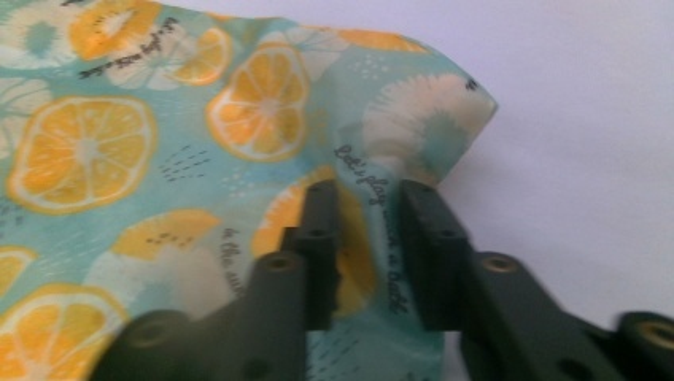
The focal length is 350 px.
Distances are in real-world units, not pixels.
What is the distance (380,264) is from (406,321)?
0.045 ft

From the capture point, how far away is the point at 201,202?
92 mm

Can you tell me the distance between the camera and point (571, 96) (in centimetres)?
13.0

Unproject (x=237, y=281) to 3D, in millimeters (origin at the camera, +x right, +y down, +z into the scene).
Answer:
(-24, 22, 82)

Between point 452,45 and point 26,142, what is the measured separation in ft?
0.563

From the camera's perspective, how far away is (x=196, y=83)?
0.414ft

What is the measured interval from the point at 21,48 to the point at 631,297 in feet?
0.813

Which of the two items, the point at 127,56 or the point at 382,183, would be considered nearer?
the point at 382,183

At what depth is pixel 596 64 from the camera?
0.137m

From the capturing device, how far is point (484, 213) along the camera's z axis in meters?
0.107

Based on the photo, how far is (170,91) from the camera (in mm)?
125

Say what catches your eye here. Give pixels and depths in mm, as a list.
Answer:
- cloth (159,143): 108 mm

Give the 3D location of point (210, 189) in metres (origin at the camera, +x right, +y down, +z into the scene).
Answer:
(-0.034, 0.000, 0.094)

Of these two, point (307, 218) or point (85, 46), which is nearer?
point (307, 218)

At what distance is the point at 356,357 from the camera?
7.4 centimetres

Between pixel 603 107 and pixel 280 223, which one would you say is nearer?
pixel 280 223

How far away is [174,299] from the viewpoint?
84 millimetres

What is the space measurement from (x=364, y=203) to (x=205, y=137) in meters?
0.054
